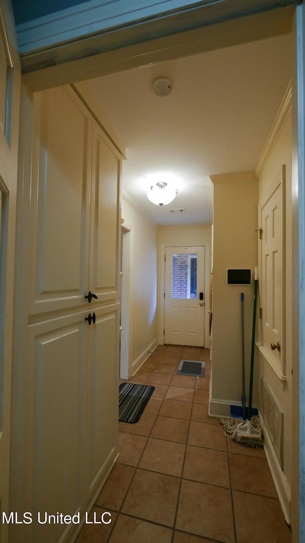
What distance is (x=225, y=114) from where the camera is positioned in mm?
1494

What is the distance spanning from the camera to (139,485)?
152cm

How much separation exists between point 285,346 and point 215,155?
62.5 inches

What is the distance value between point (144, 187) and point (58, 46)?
212 centimetres

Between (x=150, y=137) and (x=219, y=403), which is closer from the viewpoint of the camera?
(x=150, y=137)

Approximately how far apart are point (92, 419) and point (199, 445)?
107cm

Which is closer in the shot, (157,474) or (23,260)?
(23,260)

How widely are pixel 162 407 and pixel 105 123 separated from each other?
2597mm

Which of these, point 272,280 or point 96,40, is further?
point 272,280

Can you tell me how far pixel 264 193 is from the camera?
2.03 meters

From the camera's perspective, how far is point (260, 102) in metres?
1.40

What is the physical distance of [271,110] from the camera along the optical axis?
1465 millimetres

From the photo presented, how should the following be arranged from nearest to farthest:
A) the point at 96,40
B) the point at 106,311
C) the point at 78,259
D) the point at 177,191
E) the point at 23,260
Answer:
the point at 96,40 < the point at 23,260 < the point at 78,259 < the point at 106,311 < the point at 177,191

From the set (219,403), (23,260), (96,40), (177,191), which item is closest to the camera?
(96,40)

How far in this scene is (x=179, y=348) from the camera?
448 centimetres

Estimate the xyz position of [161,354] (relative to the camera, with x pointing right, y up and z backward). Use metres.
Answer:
(0.16, -1.47, -4.11)

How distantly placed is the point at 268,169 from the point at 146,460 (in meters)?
2.48

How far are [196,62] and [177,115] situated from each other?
38cm

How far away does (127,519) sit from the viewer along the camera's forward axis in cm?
130

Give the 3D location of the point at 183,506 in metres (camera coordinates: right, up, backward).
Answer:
(0.18, -1.40, -1.39)

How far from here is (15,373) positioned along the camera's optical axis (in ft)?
2.41

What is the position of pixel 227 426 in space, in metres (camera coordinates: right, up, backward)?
(0.68, -1.40, -2.10)

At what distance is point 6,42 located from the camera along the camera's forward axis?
0.58 m
